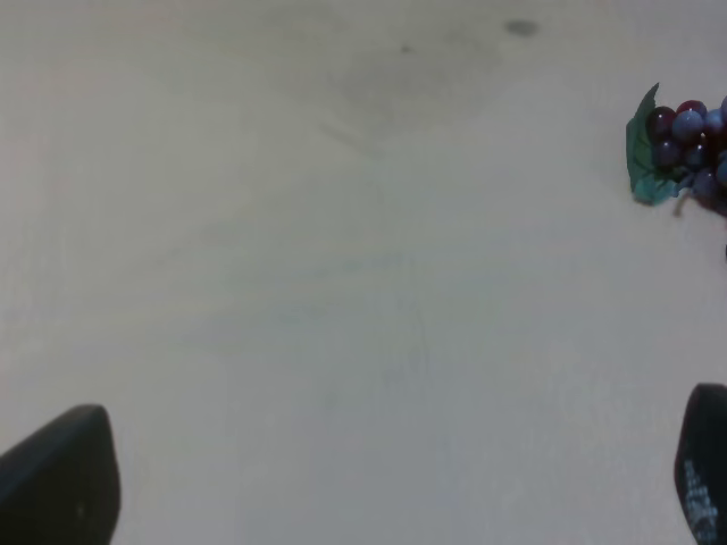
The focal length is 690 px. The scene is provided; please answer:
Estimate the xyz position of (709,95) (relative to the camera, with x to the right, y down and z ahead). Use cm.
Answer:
(25.1, -12.5, 50.4)

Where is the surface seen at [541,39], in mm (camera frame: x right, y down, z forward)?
(136, -175, 530)

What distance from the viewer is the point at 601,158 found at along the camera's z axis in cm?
46.9

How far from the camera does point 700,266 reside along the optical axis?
426mm

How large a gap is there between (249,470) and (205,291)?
110mm

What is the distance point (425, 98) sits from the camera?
49.3cm

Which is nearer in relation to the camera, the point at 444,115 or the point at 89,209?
the point at 89,209

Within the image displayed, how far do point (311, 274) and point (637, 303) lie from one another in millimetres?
194

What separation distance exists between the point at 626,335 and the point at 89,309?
30.7 centimetres

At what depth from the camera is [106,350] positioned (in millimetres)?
382

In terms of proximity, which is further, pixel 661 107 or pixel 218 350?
pixel 661 107

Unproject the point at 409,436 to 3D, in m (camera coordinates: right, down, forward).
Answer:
(0.025, 0.088, 0.363)

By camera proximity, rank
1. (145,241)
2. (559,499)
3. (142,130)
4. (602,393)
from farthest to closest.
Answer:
(142,130) → (145,241) → (602,393) → (559,499)

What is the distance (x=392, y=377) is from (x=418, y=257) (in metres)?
0.081

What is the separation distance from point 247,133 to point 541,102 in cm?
20.9

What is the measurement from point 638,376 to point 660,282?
6.7cm

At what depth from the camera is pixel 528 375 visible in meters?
0.384

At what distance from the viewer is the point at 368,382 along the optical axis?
37.8cm

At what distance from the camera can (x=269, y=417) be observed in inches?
14.40

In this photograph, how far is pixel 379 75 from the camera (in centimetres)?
50.4

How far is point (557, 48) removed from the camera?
525mm

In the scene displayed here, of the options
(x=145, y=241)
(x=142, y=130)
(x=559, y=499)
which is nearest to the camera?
(x=559, y=499)

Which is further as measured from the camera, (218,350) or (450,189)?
(450,189)
